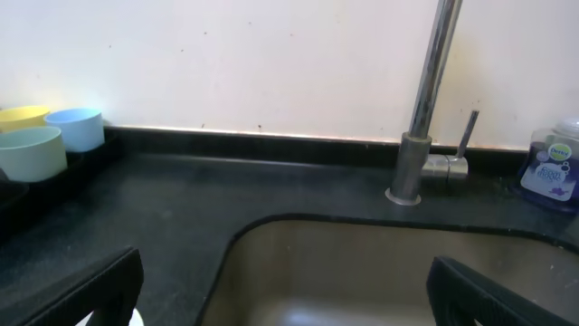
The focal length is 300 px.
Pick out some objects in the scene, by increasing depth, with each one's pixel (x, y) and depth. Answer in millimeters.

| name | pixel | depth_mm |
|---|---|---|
| black tray | [22, 205] | 333 |
| light green cup | [34, 154] | 359 |
| kitchen sink | [279, 273] | 375 |
| silver metal faucet | [414, 161] | 378 |
| purple soap bottle | [548, 177] | 401 |
| blue cup | [81, 129] | 439 |
| yellow cup | [14, 119] | 456 |

